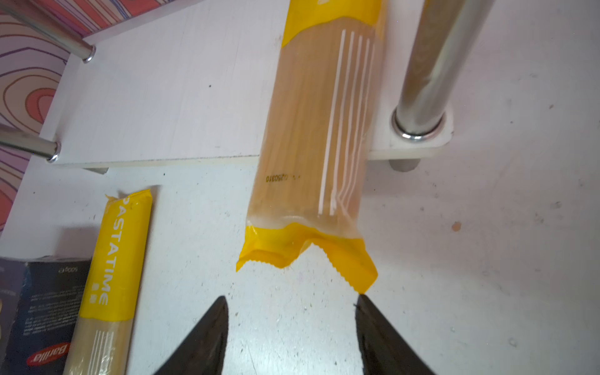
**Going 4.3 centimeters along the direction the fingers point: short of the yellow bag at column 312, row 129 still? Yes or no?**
yes

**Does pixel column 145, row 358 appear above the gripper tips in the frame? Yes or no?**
No.

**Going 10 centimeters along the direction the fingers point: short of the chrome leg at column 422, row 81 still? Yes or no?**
no

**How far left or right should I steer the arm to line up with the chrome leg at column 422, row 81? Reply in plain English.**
Best guess: 6.5 centimeters to the right.

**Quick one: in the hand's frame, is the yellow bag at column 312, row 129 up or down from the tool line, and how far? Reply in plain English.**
Go 6.0 centimeters up.

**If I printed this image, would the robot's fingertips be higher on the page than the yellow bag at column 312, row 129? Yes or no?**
No.

